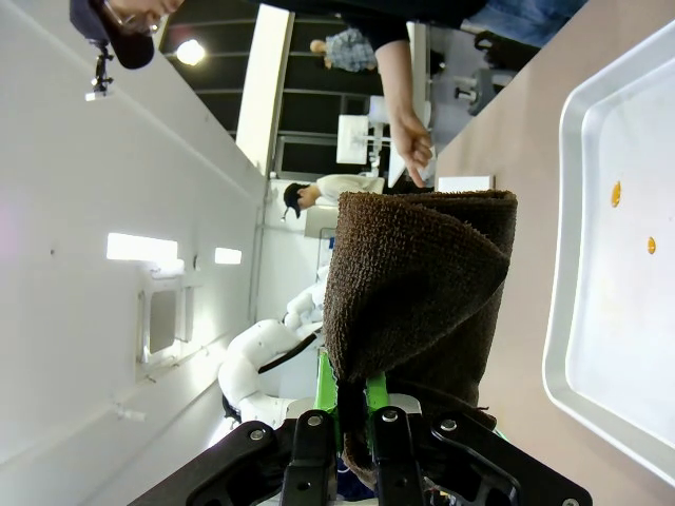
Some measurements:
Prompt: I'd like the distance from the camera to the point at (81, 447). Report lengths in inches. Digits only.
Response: 71.8

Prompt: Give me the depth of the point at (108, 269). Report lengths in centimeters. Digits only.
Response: 223.2

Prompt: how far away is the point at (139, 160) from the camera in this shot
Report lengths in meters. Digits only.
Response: 2.500

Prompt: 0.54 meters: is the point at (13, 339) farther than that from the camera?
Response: Yep

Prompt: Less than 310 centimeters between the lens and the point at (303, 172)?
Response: Nope

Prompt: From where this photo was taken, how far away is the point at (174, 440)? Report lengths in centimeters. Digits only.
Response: 318.1

